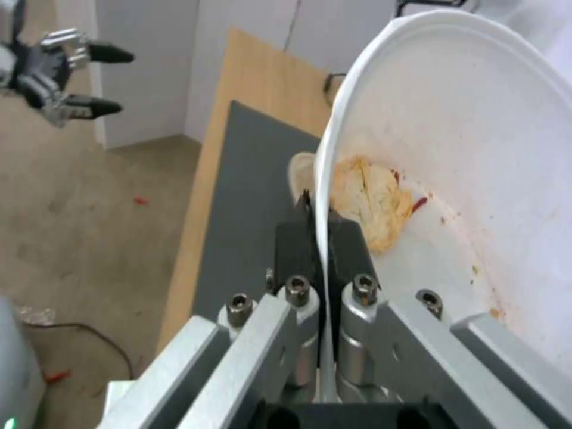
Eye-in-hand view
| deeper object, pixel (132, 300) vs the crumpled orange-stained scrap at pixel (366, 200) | pixel (132, 300) |
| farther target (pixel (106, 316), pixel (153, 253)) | pixel (153, 253) |
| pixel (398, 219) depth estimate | 19.9cm |
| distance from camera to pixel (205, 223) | 51.9cm |
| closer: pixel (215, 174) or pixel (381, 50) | pixel (381, 50) |
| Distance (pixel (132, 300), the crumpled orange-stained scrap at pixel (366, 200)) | 117.2cm |
